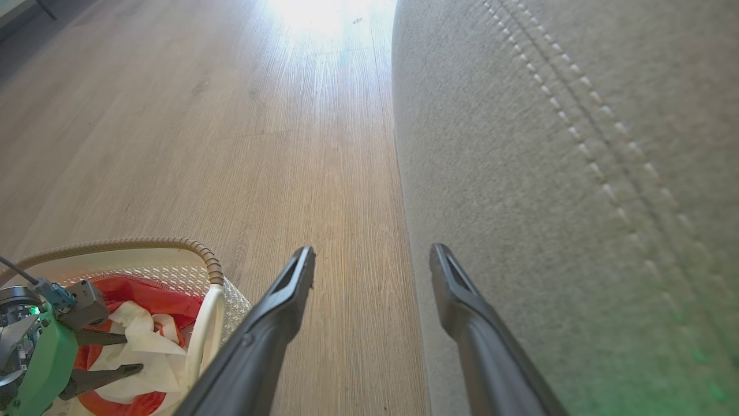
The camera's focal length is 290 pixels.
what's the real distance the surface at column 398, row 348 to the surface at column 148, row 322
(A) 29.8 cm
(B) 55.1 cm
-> A
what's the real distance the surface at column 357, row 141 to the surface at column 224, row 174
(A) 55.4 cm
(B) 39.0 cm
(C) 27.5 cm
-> C
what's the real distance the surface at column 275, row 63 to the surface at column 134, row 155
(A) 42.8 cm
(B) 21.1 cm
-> A
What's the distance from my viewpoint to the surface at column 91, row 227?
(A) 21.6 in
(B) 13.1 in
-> A
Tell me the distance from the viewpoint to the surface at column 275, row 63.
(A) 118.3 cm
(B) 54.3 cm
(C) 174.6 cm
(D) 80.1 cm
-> D
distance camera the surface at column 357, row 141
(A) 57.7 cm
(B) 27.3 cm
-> A
